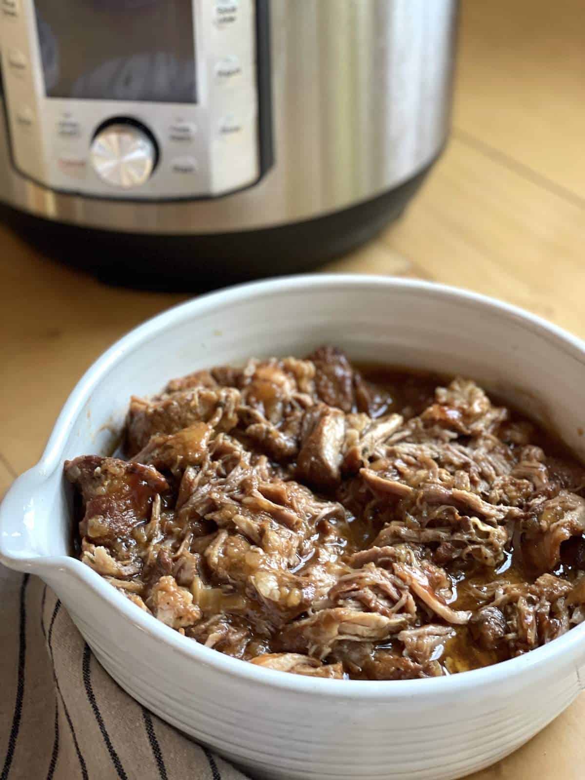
Prompt: Next: overall length of the chunk of cooked meat at pixel (336, 630). Report lengths in m. Digits only.
Response: 0.055

Prompt: If you measured straight from the chunk of cooked meat at pixel (336, 630) to the control knob at pixel (123, 154) with a ruler, what would you get? Report lengths in m. Digits only.
Response: 0.310

Prompt: How wide does the hand have to open to take the control knob? Report lengths in m. Digits only.
Response: 0.037

Prompt: The control knob — depth? Report lengths in m. Digits only.
Response: 0.786

